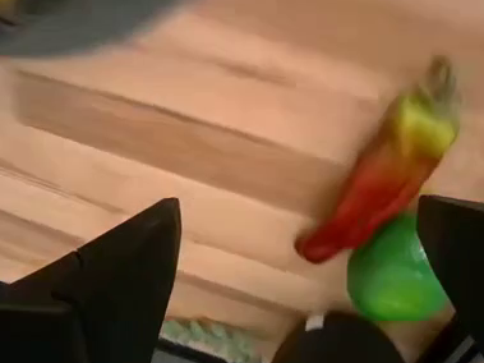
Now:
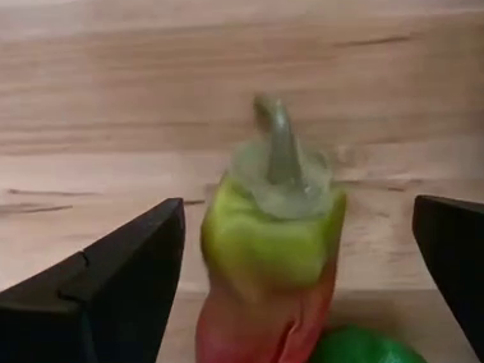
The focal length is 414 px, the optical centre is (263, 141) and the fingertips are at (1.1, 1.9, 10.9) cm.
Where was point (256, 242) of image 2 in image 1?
[422, 124]
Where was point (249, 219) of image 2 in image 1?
[421, 113]
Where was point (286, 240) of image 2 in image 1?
[436, 128]
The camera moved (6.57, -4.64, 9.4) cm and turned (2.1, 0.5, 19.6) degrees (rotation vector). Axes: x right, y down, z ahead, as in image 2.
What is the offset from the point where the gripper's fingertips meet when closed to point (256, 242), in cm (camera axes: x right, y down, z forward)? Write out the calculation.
Match in image 1: (422, 124)
Lens distortion: small
Without the rotation = (422, 124) rotated by (-2.1, -0.5, -19.6) degrees = (405, 88)
Parallax in y = 88 - 242 = -154 px
Pixels from centre = 88 - 141 = -53 px
Depth = (focal length * move down - pixels from centre * move ahead) / parallax = (414 * (-4.64) - (-53) * 9.4) / (-154) = (-1920.96 - (-498.2)) / (-154) = -1422.76 / (-154) = 9.2 cm
Right of the camera = (x - centre x) * depth / focal length = (256 - 263) * 9.2 / 414 = -0.2 cm
Down from the camera = (y - centre y) * depth / focal length = (242 - 141) * 9.2 / 414 = 2.2 cm
From the fingertips = (right, down, depth) - fingertips = (-0.2, 2.2, 9.2) - (1.1, 1.9, 10.9) = (-1.3, 0.3, -1.7) cm
Between the fingers? yes
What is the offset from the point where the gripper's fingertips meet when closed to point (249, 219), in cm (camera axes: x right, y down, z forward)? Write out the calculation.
Match in image 1: (421, 113)
Lens distortion: small
Without the rotation = (421, 113) rotated by (-2.1, -0.5, -19.6) degrees = (400, 78)
Parallax in x = 400 - 249 = 151 px
Pixels from centre = 400 - 263 = 137 px
Depth = (focal length * move right - pixels from centre * move ahead) / parallax = (414 * 6.57 - 137 * 9.4) / 151 = (2719.98 - 1287.8) / 151 = 1432.18 / 151 = 9.5 cm
Right of the camera = (x - centre x) * depth / focal length = (249 - 263) * 9.5 / 414 = -0.3 cm
Down from the camera = (y - centre y) * depth / focal length = (219 - 141) * 9.5 / 414 = 1.8 cm
From the fingertips = (right, down, depth) - fingertips = (-0.3, 1.8, 9.5) - (1.1, 1.9, 10.9) = (-1.4, -0.1, -1.4) cm
Between the fingers? yes
